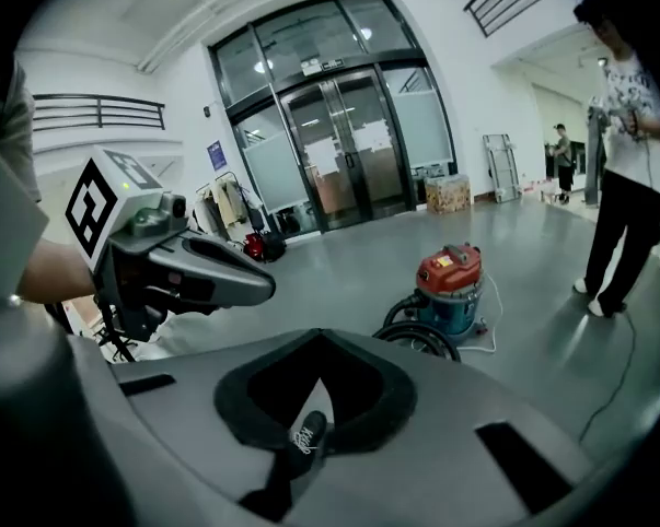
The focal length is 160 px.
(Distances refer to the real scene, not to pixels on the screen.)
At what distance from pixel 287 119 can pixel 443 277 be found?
2.947 meters

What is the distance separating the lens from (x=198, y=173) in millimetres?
2172

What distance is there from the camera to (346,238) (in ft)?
7.830

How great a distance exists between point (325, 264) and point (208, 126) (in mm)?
2958

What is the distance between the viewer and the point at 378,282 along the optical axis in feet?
4.410

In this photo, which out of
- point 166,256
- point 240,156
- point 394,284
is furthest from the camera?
point 240,156

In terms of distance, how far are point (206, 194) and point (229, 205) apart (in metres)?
0.575

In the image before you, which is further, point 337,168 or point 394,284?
point 337,168

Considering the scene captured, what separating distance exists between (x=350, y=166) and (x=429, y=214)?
1.446m

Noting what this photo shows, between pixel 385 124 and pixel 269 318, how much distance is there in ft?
9.989

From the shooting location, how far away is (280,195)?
2715 millimetres

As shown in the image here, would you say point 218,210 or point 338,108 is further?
point 218,210

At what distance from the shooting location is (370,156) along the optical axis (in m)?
2.282

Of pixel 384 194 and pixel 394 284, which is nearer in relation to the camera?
pixel 394 284

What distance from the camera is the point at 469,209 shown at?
202.8cm

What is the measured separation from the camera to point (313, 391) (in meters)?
0.731

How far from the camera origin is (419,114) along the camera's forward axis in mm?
1887

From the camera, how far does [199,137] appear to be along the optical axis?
185.7 centimetres

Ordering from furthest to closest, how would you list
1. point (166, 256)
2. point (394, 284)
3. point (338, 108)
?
point (338, 108)
point (394, 284)
point (166, 256)

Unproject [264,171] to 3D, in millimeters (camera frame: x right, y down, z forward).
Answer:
(-1141, -1608, 2504)

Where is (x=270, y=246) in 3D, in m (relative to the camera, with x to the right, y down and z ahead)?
(-0.907, -0.255, 2.436)

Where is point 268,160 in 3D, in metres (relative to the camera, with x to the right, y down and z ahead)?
(-1.039, -1.760, 2.406)

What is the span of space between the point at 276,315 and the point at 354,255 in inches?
41.63
